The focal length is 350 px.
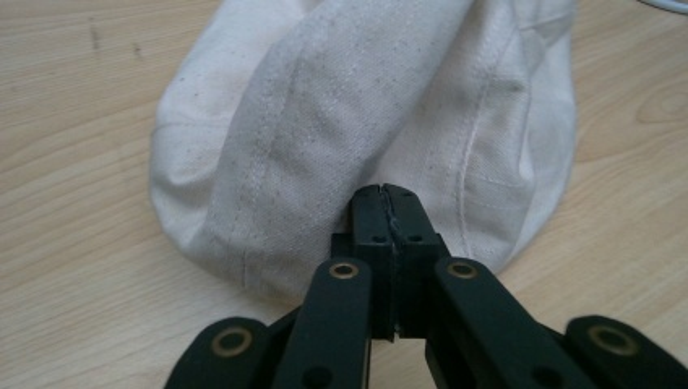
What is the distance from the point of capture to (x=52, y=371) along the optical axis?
0.410 feet

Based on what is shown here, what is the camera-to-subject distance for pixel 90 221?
0.151 m

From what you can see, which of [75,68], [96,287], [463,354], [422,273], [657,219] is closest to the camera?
[463,354]

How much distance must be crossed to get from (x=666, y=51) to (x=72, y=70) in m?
0.358

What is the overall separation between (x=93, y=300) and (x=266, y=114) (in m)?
0.110

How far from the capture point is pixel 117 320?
0.134 meters

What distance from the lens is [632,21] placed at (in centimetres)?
23.8

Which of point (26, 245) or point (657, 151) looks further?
point (657, 151)

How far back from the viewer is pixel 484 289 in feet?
0.215

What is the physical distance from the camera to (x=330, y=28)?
3.36 inches

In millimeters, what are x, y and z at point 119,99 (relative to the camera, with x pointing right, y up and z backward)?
(-117, 50, -182)

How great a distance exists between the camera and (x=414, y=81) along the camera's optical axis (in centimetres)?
9.2

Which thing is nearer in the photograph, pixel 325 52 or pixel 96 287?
pixel 325 52

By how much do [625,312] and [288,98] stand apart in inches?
6.40

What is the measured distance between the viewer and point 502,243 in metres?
0.139

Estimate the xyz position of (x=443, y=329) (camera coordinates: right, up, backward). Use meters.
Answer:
(0.020, -0.027, -0.071)

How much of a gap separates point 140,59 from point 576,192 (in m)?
0.242

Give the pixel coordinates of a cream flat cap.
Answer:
[365, 114]
